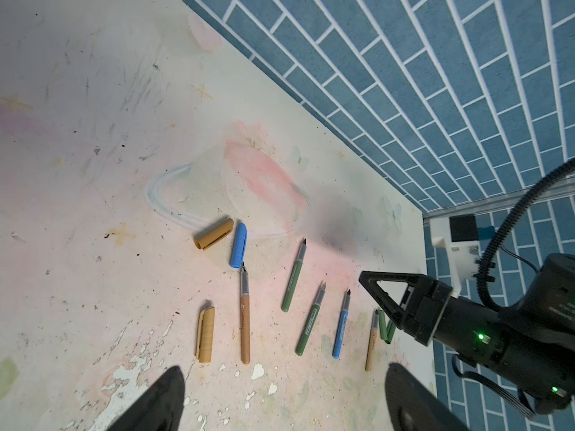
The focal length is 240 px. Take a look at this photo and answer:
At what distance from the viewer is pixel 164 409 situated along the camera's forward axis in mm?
72

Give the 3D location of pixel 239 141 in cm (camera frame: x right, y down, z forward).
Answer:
(-7.3, -10.4, 37.4)

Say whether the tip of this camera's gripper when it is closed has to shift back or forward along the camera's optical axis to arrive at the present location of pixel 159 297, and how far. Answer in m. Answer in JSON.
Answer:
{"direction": "forward", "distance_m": 0.161}

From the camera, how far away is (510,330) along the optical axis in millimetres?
212

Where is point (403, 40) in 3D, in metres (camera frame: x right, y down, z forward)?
(0.176, -0.246, 0.384)

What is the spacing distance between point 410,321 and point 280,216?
0.749 ft

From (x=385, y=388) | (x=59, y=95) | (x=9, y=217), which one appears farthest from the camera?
(x=59, y=95)

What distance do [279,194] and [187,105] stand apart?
17.6cm

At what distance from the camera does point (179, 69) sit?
0.332 meters

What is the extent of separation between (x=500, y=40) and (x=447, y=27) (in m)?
0.083

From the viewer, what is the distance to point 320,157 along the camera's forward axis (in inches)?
19.93

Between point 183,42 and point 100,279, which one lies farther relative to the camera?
point 183,42

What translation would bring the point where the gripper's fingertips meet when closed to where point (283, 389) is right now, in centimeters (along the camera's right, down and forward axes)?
(-0.5, 17.4, 23.6)

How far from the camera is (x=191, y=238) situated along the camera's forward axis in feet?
0.951

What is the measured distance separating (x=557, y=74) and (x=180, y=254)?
24.48 inches

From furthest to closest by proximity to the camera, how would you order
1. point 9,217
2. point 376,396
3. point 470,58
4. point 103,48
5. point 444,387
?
point 444,387
point 376,396
point 470,58
point 103,48
point 9,217

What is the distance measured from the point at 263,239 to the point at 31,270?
243mm

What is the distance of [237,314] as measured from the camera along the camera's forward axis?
30.7cm

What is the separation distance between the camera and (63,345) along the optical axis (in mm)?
197

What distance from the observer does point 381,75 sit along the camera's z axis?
17.23 inches

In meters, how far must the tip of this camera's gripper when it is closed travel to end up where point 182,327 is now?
0.214

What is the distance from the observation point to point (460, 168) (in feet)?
2.065

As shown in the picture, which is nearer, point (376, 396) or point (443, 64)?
point (443, 64)

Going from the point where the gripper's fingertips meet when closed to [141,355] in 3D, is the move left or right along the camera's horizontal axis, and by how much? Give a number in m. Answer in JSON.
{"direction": "left", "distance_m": 0.144}

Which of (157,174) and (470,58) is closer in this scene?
(157,174)

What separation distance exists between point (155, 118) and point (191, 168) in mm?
66

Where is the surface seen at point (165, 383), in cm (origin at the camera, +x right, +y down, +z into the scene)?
(-4.1, 5.3, 7.7)
